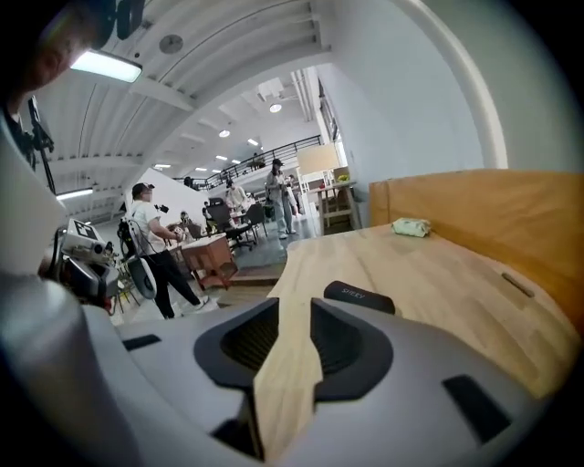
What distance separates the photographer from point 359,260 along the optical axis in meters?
0.462

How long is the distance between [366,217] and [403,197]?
743 millimetres

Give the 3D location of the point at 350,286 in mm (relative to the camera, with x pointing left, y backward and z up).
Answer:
(-133, -281, -126)

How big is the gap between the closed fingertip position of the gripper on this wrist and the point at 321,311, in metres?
0.034

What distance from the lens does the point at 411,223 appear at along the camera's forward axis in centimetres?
49.6

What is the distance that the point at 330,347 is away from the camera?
0.258 feet

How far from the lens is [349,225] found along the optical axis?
2470 millimetres

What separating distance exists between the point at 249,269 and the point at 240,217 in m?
1.316

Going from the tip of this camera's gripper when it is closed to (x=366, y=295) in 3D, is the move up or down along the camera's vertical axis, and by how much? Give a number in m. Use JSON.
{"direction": "down", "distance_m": 0.076}

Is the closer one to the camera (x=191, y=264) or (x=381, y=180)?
(x=381, y=180)

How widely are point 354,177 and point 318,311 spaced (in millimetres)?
2359

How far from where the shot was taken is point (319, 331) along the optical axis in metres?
0.092

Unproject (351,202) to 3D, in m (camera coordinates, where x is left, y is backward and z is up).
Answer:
(-0.685, -1.469, 0.310)

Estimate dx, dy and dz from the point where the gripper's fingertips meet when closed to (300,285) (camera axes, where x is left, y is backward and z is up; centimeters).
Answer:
(-3.7, -30.8, -12.2)

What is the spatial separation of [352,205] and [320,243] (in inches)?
38.99

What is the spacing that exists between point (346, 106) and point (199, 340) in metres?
2.275

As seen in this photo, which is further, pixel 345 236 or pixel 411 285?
pixel 345 236

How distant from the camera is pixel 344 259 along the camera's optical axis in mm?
500

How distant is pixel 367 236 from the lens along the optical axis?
64.6 cm

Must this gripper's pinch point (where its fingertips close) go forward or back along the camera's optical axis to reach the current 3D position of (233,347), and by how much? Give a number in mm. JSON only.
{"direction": "back", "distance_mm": 51}

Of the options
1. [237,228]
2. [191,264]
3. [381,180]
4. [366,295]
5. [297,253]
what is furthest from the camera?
[237,228]

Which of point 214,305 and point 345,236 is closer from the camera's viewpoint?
point 345,236

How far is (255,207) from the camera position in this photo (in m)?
2.790

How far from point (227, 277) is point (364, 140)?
7.888ft

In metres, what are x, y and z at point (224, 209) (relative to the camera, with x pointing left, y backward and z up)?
(1.290, -2.526, 0.410)

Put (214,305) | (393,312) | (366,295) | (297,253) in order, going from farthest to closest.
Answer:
(214,305)
(297,253)
(366,295)
(393,312)

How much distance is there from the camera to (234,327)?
57 mm
